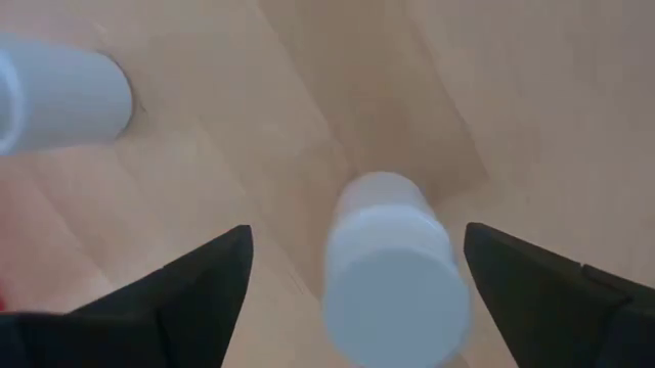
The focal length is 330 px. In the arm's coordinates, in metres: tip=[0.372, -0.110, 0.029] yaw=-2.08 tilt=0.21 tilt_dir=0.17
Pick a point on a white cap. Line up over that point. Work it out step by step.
White cap: at (394, 281)
Where the gripper would land: (358, 240)
Error right in the picture ~ 0.010 m
Error up in the picture ~ 0.003 m
Picture right, in the arm's axes = (cos(yaw), sin(yaw)) = (cos(-2.08), sin(-2.08)) = (-0.487, -0.873)
Picture up, in the arm's axes = (-sin(yaw), cos(yaw)) = (0.873, -0.487)
Move = error right * picture right + error up * picture up = 0.010 * (-0.487, -0.873) + 0.003 * (0.873, -0.487) = (-0.002, -0.010) m
New position = tip + move = (0.372, -0.110) + (-0.002, -0.010) = (0.370, -0.120) m
Length of the move = sqrt((-0.002)**2 + (-0.010)**2) = 0.010 m
Lined up before moving (within 0.02 m)? 0.010 < 0.02, so yes
